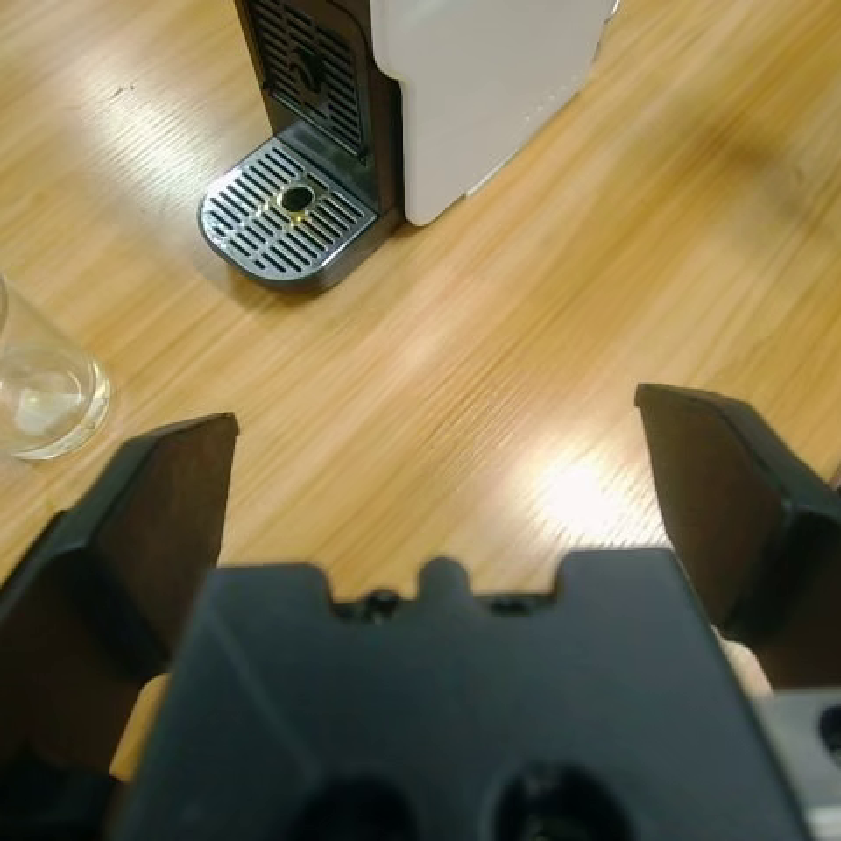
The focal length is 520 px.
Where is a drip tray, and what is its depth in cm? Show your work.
Location: (274, 214)
Edge pixels: (235, 265), (322, 171)
Size in the image = √((322 - 235)² + (265 - 171)²) = 128 px
Actual size ≈ 7.5 cm
Distance = focal length · actual size / size in the image = 520 · 7.5 / 128 = 30.5 cm
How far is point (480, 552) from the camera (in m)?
0.266
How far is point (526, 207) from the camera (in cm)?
32.9
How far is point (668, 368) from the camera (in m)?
0.301
